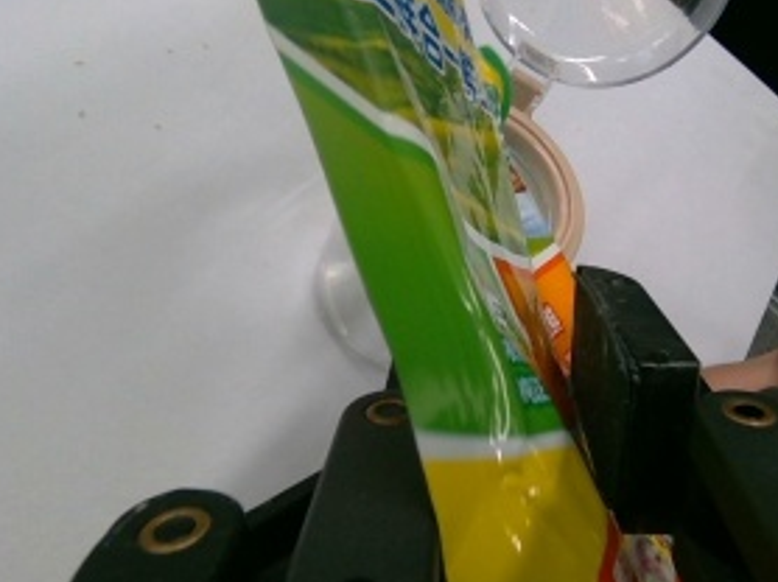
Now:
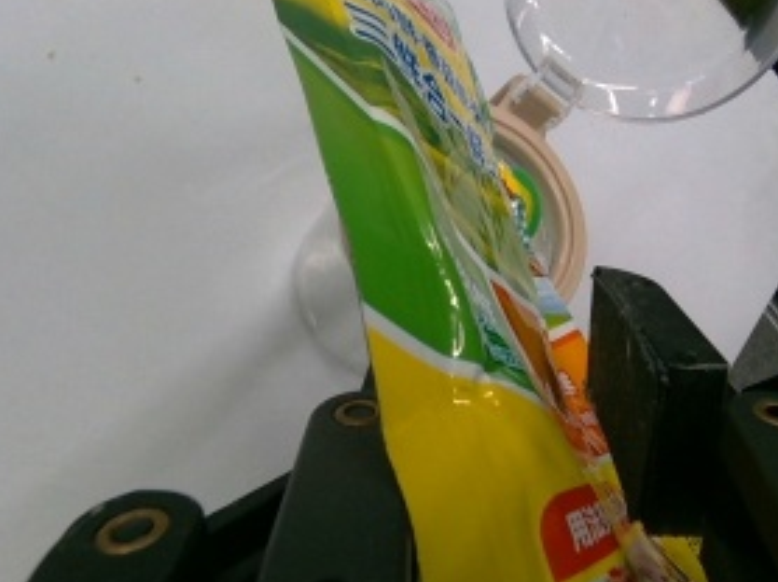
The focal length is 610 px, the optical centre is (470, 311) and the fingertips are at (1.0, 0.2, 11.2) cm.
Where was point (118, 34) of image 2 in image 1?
[138, 91]
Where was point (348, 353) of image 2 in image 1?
[374, 353]
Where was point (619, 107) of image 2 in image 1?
[596, 77]
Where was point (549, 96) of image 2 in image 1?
[530, 78]
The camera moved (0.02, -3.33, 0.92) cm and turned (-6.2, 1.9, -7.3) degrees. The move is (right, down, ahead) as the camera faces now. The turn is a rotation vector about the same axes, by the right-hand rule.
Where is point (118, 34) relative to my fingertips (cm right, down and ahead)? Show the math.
Match in image 1: (138, 91)
Lens distortion: small
Without the rotation = (138, 91) rotated by (6.2, -1.9, 7.3) degrees = (131, -37)
Disparity in y = -37 - 34 = -71 px
Pixels from centre = -37 - 311 = -348 px
Depth = (focal length * move down - pixels from centre * move ahead) / disparity = (610 * (-3.33) - (-348) * 0.92) / (-71) = (-2031.3 - (-320.16)) / (-71) = -1711.14 / (-71) = 24.1 cm
Right of the camera ~ -14.1 cm
Down from the camera ~ -11.1 cm
From the fingertips = (right, down, depth) - fingertips = (-14.1, -11.1, 24.1) - (1.0, 0.2, 11.2) = (-15.1, -11.3, 12.9) cm
Between the fingers? no
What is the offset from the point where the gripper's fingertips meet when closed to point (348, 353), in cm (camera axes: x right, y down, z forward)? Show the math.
Match in image 1: (374, 353)
Lens distortion: small
Without the rotation = (374, 353) rotated by (6.2, -1.9, 7.3) degrees = (353, 273)
Disparity in y = 273 - 353 = -80 px
Pixels from centre = 273 - 311 = -38 px
Depth = (focal length * move down - pixels from centre * move ahead) / disparity = (610 * (-3.33) - (-38) * 0.92) / (-80) = (-2031.3 - (-34.96)) / (-80) = -1996.34 / (-80) = 25.0 cm
Right of the camera = (x - centre x) * depth / focal length = (348 - 470) * 25.0 / 610 = -5.0 cm
Down from the camera = (y - centre y) * depth / focal length = (353 - 311) * 25.0 / 610 = 1.7 cm
From the fingertips = (right, down, depth) - fingertips = (-5.0, 1.7, 25.0) - (1.0, 0.2, 11.2) = (-6.0, 1.5, 13.8) cm
Between the fingers? no
